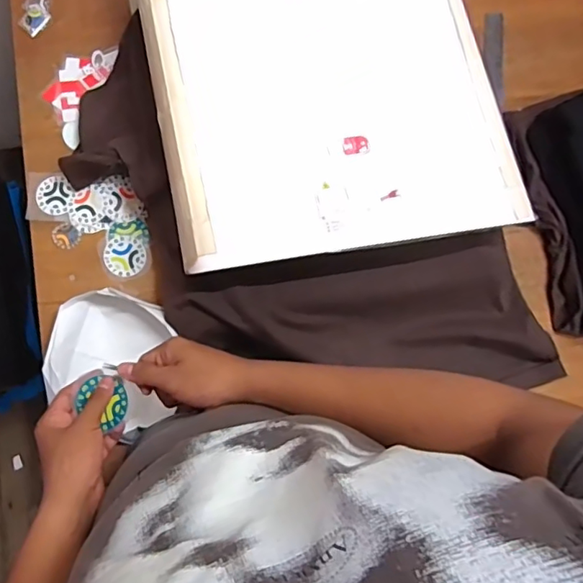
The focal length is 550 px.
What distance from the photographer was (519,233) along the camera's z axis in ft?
2.98

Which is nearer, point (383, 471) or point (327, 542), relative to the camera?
point (327, 542)

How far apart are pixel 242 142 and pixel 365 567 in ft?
1.61

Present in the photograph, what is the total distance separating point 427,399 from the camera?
0.48m

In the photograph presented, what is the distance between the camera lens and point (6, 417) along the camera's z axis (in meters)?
1.30

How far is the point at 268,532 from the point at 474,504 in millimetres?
111

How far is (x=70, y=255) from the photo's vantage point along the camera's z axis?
0.71 metres

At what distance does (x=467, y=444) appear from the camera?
46.3 centimetres

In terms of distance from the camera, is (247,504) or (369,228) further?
(369,228)

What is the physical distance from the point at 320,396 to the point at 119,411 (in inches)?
8.65

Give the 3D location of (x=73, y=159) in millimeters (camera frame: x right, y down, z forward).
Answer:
(-298, -181, 692)

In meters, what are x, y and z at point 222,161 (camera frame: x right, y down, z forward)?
(-0.085, -0.150, 0.623)

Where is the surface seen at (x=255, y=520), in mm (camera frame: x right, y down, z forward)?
(-26, 138, 336)

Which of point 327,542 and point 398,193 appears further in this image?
point 398,193

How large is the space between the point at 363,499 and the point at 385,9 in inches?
25.09

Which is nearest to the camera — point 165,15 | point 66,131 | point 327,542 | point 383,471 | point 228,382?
point 327,542

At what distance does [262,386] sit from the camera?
0.53m

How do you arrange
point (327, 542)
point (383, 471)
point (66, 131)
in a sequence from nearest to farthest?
point (327, 542), point (383, 471), point (66, 131)

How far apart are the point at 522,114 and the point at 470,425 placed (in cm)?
63.2

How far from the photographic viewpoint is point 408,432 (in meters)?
0.48

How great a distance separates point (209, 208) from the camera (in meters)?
0.61

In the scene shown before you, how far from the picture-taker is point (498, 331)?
32.29 inches

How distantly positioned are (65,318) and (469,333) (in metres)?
0.55
